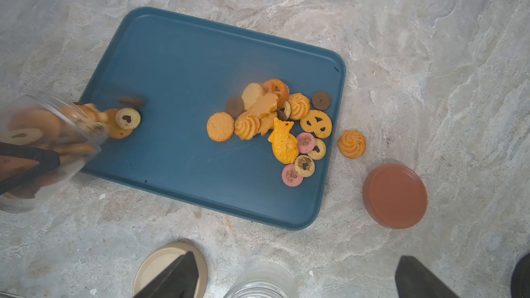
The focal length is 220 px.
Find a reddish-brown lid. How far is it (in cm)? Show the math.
Pixel: (394, 196)
Opposite edges: (364, 205), (425, 187)
Size in pixels = sqrt((425 - 364)**2 + (205 - 187)**2) = 64 px
Actual size ~ 8.8 cm
Distance from the camera = focal length * actual size / size in pixels = 220 * 8.8 / 64 = 30.3 cm
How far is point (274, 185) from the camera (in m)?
0.314
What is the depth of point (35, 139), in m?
0.224
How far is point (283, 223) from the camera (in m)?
0.303
